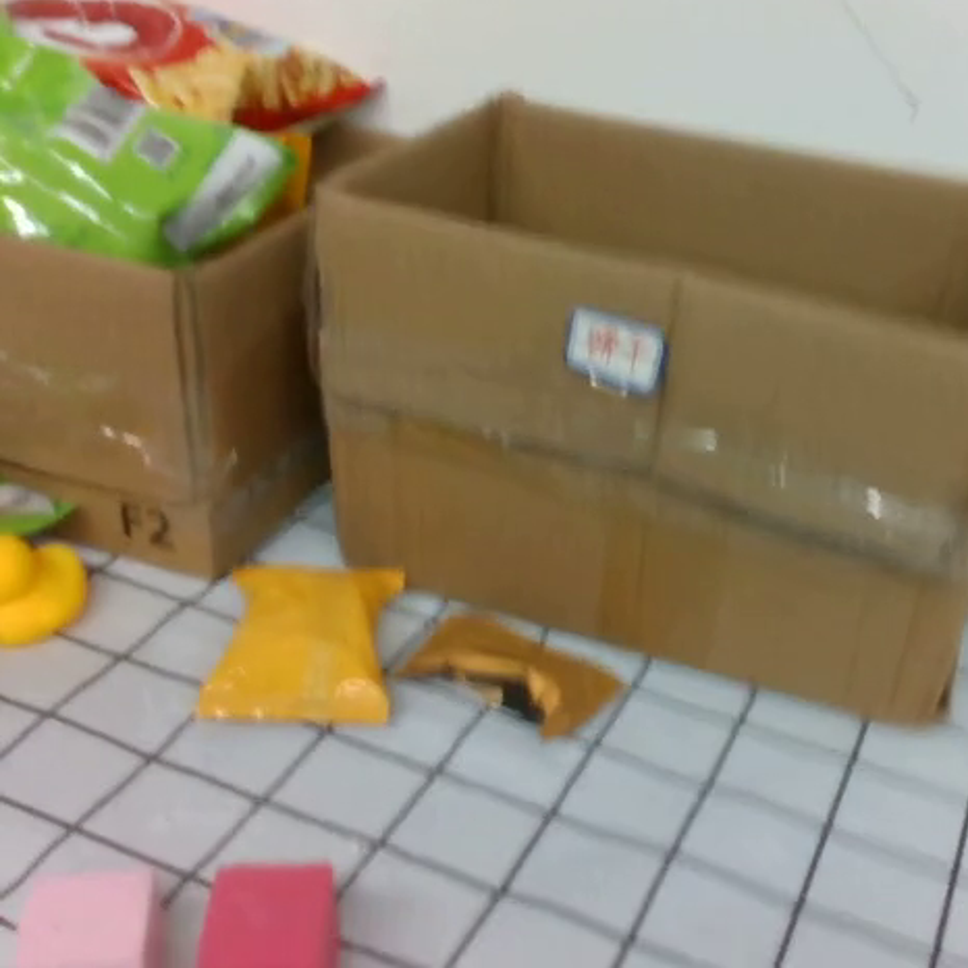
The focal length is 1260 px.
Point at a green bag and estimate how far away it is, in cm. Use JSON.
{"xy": [117, 177], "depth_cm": 49.5}
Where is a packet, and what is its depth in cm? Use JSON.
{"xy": [302, 657], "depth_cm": 48.1}
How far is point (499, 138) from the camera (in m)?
0.592
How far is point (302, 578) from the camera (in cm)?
51.5
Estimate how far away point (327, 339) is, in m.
0.490
